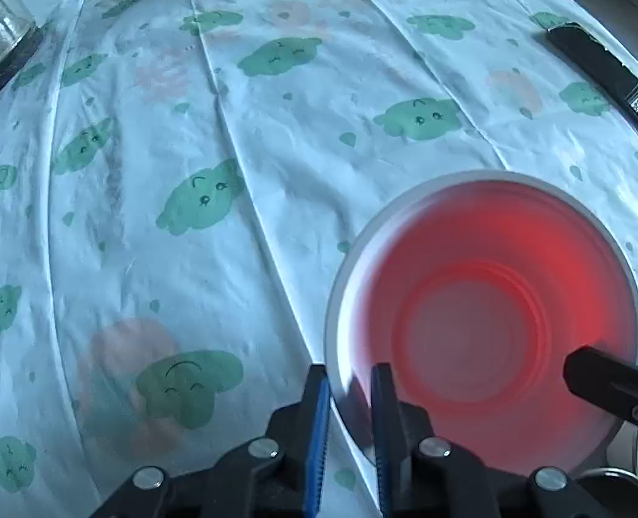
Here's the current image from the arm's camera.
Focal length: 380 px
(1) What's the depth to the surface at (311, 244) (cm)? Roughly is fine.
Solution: I'd say 23 cm.
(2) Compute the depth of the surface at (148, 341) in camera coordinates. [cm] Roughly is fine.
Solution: Estimated at 21 cm.
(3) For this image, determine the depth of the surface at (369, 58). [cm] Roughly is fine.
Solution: Maybe 28 cm.
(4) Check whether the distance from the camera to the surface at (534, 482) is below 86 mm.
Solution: yep
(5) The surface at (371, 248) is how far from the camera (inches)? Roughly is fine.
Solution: I'd estimate 5 in.
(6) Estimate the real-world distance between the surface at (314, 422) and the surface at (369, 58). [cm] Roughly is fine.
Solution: Best guess: 29 cm.
